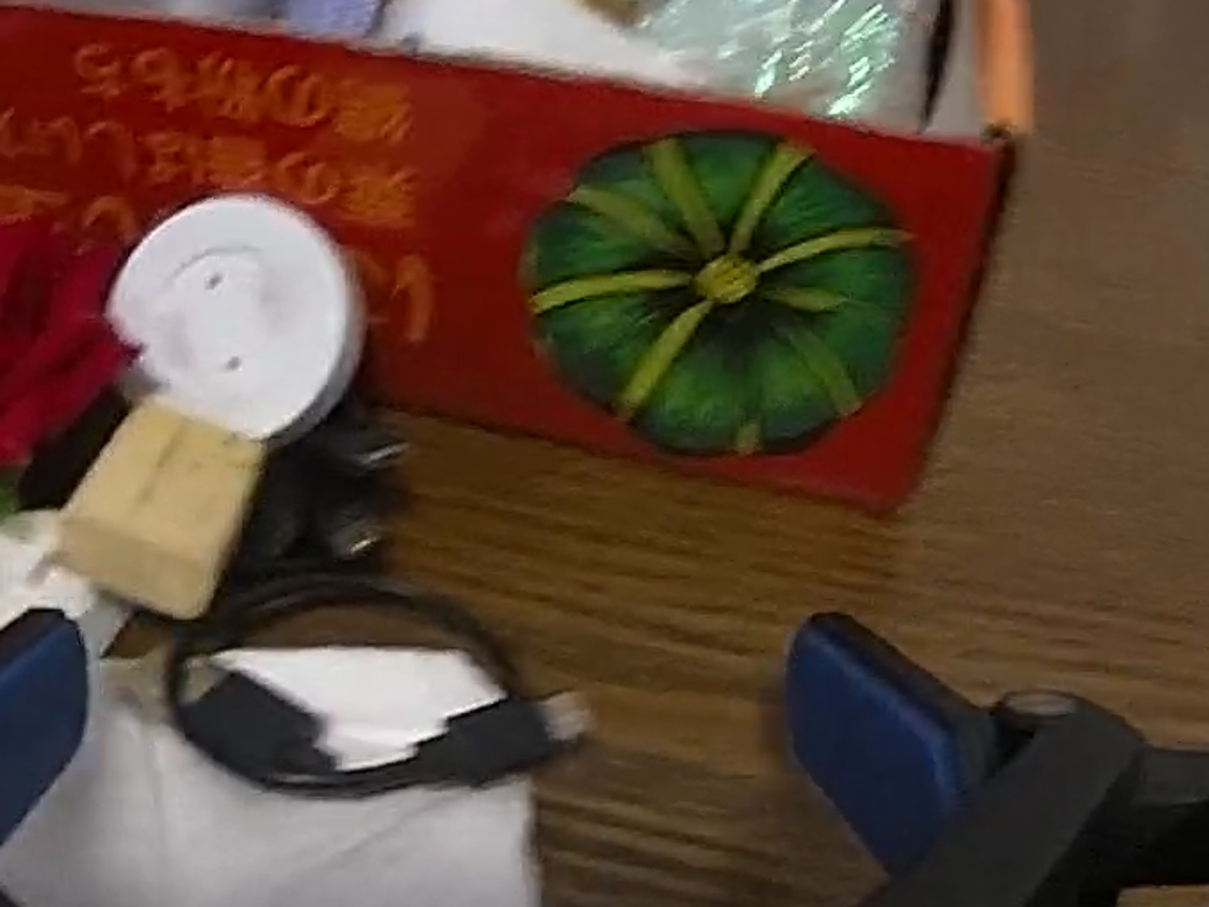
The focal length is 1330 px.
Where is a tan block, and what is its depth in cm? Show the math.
Location: (159, 512)
Opposite edges: (84, 473), (237, 542)
Size in pixels = √((237 − 84)² + (542 − 473)²) = 168 px
Real size ≈ 2.3 cm
Depth = focal length × real size / size in pixels = 1330 × 2.3 / 168 = 18.2 cm
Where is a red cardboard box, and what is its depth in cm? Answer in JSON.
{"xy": [266, 173], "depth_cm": 21.0}
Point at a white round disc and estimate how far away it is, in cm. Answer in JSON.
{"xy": [239, 316], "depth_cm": 20.1}
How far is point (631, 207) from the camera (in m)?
0.191
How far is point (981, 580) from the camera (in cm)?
19.8
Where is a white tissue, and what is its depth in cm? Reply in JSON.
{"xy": [301, 850], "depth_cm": 14.9}
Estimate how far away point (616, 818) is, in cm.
16.4
